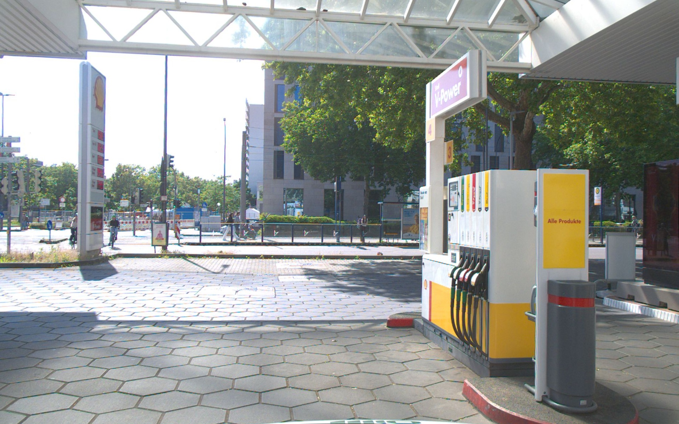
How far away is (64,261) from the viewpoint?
16.1 m

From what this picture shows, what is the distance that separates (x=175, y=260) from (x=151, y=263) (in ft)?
3.43

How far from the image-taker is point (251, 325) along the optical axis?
8.07 m

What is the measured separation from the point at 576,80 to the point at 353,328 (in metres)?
10.1

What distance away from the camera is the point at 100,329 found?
25.0 feet

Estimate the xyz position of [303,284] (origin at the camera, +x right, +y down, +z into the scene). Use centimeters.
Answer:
(-99, 173, 1353)

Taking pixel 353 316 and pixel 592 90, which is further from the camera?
pixel 592 90

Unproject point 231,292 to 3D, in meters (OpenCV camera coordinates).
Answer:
(-2.30, 1.62, 11.50)

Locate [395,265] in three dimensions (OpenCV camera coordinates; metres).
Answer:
(1.63, 1.76, 18.38)

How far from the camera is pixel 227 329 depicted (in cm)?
781

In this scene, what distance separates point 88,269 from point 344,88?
32.2 ft

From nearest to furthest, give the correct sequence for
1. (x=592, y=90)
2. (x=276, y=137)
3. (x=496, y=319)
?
(x=496, y=319) < (x=592, y=90) < (x=276, y=137)

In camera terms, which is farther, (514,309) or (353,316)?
(353,316)

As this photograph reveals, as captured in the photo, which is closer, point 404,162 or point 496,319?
point 496,319

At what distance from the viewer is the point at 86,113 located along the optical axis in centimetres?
1842

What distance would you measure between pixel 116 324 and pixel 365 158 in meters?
47.9

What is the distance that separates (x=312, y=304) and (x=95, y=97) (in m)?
12.5

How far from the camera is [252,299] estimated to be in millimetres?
10804

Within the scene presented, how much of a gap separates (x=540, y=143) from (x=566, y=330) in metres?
58.4

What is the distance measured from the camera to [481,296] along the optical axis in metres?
5.60

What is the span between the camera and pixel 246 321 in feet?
27.4

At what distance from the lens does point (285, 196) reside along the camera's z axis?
7075cm

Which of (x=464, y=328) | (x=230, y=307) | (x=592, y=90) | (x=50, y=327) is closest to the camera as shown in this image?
(x=464, y=328)
